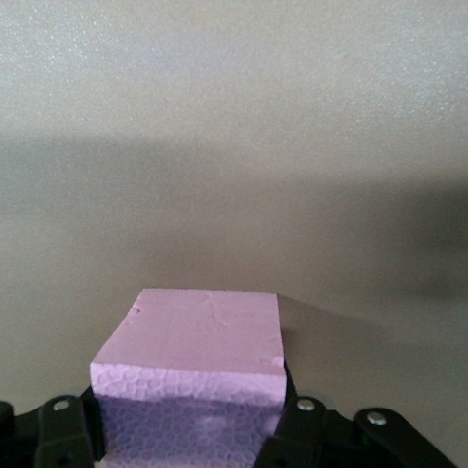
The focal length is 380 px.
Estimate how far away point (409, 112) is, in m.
0.141
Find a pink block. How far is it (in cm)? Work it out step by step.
Pixel: (189, 377)
Endpoints: (92, 378), (285, 378)
Apparent size = 285 − 92 = 193 px
Real size ≈ 5.8 cm
Depth = focal length × real size / apparent size = 380 × 5.8 / 193 = 11.4 cm
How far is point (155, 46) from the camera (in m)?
0.142
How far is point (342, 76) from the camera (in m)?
0.140
